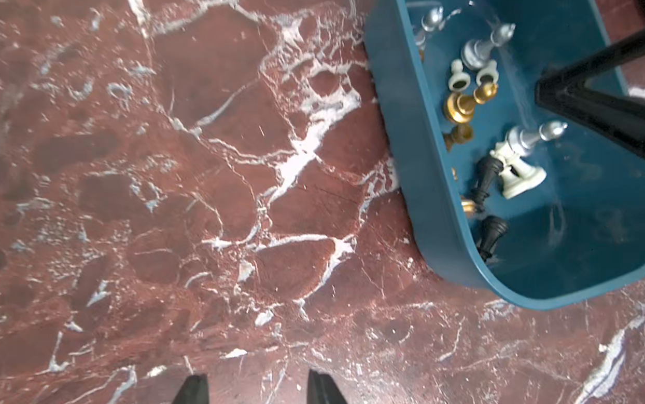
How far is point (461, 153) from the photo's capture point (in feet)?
1.022

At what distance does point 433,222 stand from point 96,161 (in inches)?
8.91

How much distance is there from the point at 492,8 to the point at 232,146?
0.265 m

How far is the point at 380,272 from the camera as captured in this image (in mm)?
271

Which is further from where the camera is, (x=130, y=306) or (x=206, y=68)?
(x=206, y=68)

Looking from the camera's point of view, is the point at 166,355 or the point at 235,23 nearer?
the point at 166,355

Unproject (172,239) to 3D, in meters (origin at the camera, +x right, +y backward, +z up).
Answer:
(-0.100, -0.217, -0.023)

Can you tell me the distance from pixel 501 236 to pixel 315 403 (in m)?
0.264

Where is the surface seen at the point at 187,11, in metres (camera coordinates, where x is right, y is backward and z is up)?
(-0.102, -0.244, 0.135)

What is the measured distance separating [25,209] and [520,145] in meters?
0.372

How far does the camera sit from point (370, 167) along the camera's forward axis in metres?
0.282

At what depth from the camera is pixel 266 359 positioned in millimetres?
230

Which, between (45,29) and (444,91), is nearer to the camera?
(45,29)

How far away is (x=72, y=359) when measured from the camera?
18.6 cm

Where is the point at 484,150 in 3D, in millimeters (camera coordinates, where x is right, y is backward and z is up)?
(130, -320, 41)

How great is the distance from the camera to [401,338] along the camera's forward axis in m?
0.269

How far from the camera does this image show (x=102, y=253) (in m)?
0.200

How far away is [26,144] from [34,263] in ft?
0.234

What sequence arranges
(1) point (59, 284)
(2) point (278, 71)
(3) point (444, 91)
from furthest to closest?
(3) point (444, 91)
(2) point (278, 71)
(1) point (59, 284)

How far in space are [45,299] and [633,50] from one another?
32.9 centimetres

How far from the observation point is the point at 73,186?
198 millimetres

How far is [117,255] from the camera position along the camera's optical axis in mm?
203

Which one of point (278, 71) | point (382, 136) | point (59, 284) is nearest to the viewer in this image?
point (59, 284)
